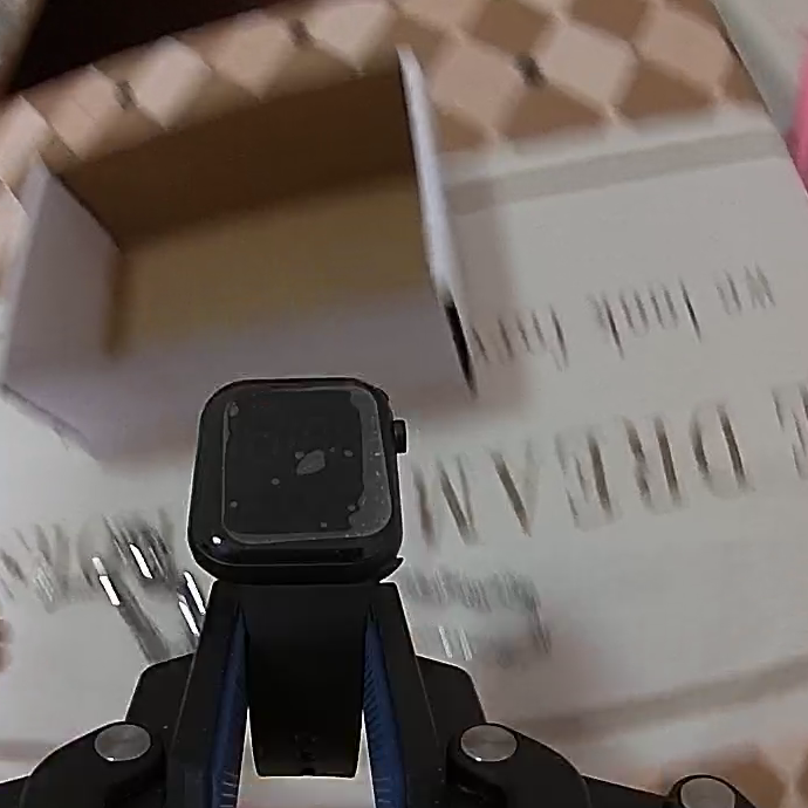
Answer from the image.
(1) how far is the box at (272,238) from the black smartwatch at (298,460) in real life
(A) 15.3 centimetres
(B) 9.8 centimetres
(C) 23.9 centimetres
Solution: (C) 23.9 centimetres
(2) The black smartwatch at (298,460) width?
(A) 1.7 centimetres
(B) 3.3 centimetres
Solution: (B) 3.3 centimetres
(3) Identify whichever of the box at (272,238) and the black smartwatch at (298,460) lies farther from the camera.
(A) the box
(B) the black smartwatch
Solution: (A) the box
